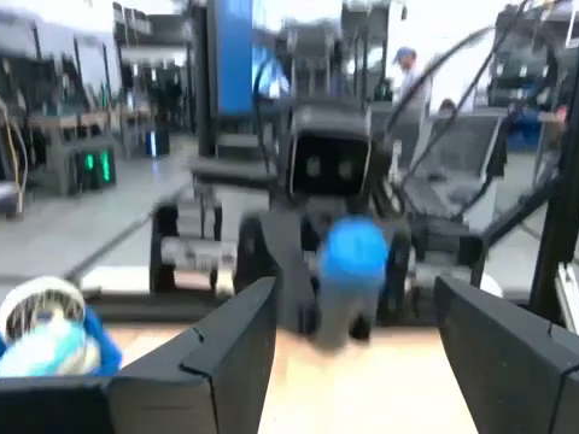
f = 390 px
From the surface at (182, 105) to the surface at (285, 406) it is 560.4 centimetres.
Of the surface at (115, 230) and the surface at (22, 35), the one with the larger depth is the surface at (22, 35).
Measured from the camera, the blue cap located at (352, 251) is 10.1 centimetres away.
The camera is separated from the surface at (566, 220) by 48.8 centimetres.
The surface at (519, 385) appears at a camera distance of 6.5 centimetres.
From the viewpoint of this photo, the surface at (285, 406) is 41.5 centimetres away.
